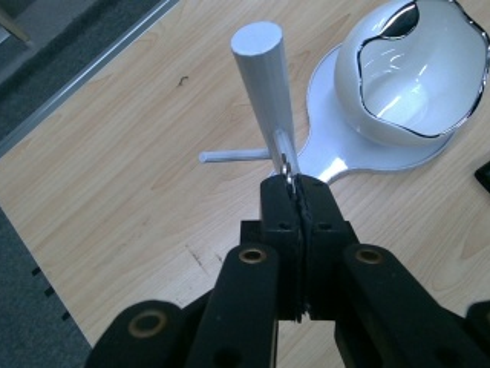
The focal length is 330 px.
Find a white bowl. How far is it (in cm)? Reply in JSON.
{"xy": [414, 59], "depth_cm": 35.2}
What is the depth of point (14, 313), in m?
1.04
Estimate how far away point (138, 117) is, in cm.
41.9
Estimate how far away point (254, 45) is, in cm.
12.7
